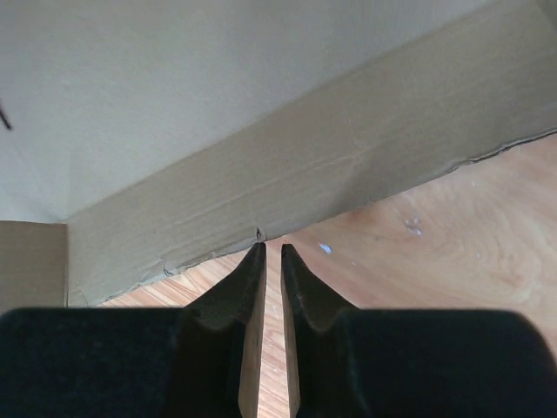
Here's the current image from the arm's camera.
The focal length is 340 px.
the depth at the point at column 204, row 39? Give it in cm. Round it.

Estimated at 16 centimetres.

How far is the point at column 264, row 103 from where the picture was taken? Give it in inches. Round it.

Maybe 7 inches.

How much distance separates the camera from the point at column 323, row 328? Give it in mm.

About 42 millimetres from the camera.

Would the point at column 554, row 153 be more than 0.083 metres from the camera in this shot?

Yes.

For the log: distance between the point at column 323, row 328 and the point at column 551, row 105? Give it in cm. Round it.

Around 15 centimetres, point to point.

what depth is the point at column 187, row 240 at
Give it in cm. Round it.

Somewhere near 19 centimetres.

